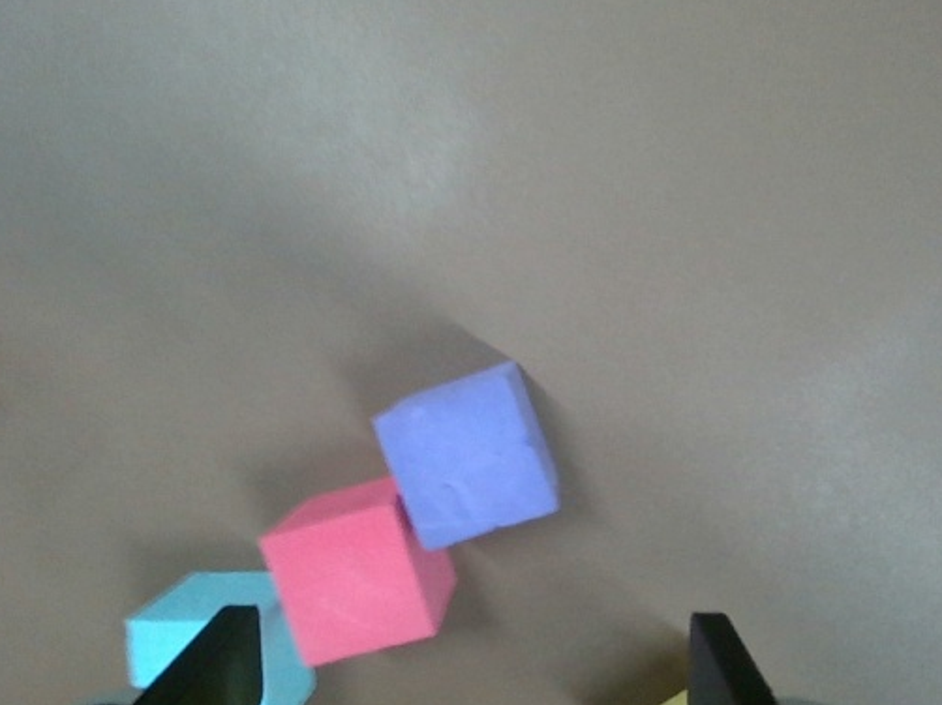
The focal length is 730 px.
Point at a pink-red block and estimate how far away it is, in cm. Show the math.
Location: (363, 591)
Opposite edges: (282, 601), (422, 548)
Apparent size = √((422 − 282)² + (601 − 548)²) = 150 px
True size ≈ 6.2 cm
Depth = focal length × true size ÷ apparent size = 730 × 6.2 ÷ 150 = 30.2 cm
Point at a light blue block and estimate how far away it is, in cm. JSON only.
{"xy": [175, 615], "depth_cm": 31.4}
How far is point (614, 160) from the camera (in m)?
0.338
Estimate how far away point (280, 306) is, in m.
0.354
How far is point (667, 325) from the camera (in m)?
0.345
